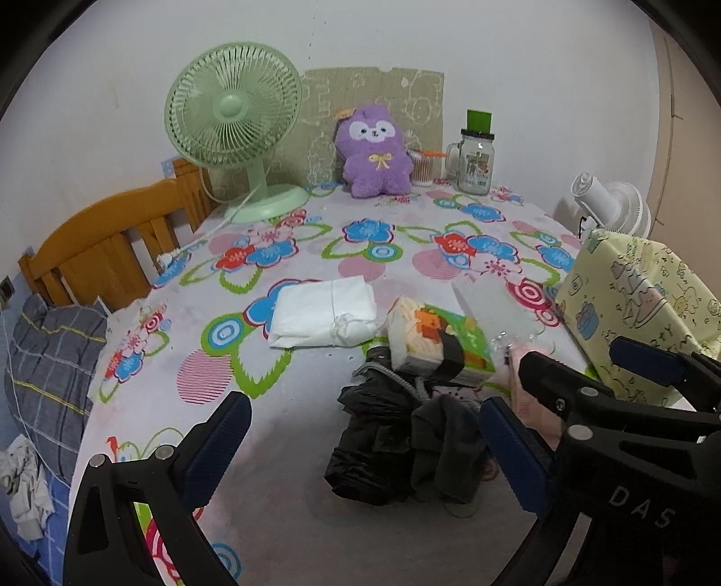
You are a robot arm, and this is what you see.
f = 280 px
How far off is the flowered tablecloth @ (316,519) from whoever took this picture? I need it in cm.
12.7 centimetres.

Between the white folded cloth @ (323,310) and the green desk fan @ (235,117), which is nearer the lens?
The white folded cloth.

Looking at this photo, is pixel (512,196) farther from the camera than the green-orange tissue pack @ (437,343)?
Yes.

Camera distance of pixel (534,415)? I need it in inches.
6.3 inches.

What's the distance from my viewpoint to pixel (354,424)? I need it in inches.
5.7 inches.

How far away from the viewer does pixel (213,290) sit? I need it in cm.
29.7 centimetres.

